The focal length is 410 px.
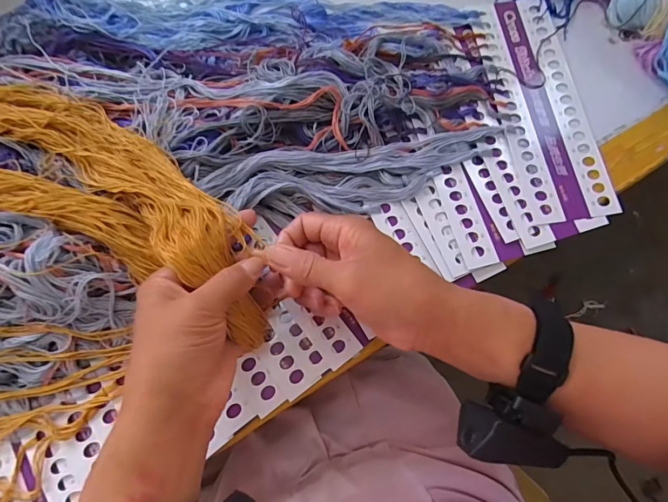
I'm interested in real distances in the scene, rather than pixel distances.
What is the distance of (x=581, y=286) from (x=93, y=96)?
44.18 inches

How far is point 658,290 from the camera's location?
105.6 centimetres

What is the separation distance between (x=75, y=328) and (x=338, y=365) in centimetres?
20.5

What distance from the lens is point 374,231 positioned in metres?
0.281

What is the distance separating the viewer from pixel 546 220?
36.2 cm

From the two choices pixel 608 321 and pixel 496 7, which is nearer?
pixel 496 7

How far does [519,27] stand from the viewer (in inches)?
16.50

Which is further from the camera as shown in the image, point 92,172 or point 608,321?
point 608,321

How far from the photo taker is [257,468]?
1.276 feet

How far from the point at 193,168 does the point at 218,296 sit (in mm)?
134

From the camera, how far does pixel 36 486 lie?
0.304 metres

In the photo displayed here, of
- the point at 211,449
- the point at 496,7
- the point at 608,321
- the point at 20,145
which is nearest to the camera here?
the point at 211,449

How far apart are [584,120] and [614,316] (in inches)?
34.93

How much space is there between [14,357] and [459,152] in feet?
1.301

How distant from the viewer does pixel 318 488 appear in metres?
0.345

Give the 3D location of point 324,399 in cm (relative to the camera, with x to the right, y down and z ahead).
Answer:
(-1.0, 14.7, 40.9)

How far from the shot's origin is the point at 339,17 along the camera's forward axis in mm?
415

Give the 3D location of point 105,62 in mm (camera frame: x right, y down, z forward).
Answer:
(-211, -174, 380)

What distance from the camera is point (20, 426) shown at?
30.9 centimetres

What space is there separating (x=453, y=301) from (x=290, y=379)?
148mm

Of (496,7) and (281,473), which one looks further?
(496,7)

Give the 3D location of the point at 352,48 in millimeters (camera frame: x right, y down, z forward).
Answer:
(17, -192, 388)

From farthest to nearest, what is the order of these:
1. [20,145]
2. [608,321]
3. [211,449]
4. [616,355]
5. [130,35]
[608,321], [130,35], [20,145], [211,449], [616,355]
